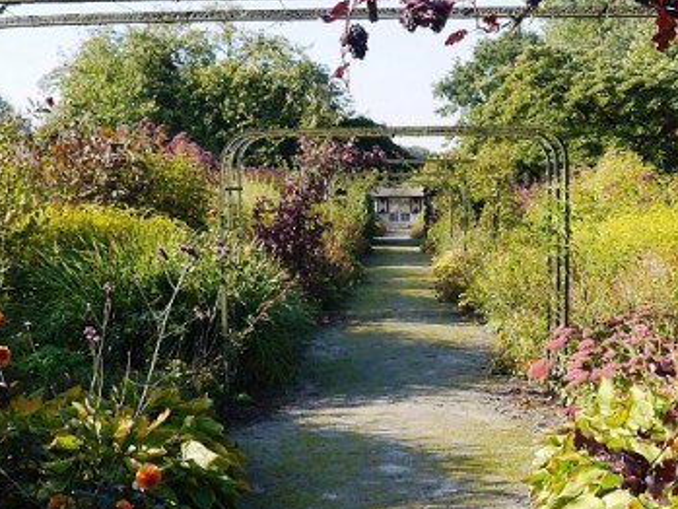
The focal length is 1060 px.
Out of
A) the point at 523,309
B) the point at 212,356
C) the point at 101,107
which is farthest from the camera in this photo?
the point at 101,107

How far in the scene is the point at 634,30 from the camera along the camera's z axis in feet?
136

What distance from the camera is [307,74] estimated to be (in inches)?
1095

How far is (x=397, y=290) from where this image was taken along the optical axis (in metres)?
17.2

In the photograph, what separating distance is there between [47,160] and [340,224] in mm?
8441

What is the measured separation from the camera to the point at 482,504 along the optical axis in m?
5.63

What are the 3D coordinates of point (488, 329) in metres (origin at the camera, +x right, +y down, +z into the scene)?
(1.73, 0.86, 12.11)

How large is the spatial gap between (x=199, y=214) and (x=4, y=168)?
9.54 metres

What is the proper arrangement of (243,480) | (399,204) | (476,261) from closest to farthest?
(243,480)
(476,261)
(399,204)

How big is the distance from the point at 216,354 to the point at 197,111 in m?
19.6

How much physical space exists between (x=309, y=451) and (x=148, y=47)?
2136 centimetres

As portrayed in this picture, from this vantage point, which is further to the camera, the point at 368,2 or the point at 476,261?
the point at 476,261

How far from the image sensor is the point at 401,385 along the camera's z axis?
9.16 metres

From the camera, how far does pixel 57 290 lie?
778 centimetres

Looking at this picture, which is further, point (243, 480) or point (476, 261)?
point (476, 261)

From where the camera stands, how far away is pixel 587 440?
3.05 m

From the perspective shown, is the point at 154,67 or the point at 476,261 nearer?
the point at 476,261

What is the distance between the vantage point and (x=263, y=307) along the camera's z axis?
26.5 ft

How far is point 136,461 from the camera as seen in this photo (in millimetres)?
4670

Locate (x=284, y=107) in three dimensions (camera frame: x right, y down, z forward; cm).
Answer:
(-135, -366, 2670)

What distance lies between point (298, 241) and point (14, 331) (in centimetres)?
589

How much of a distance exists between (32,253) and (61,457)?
3.80 metres

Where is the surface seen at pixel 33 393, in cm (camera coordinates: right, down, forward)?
(-160, 73, 556)
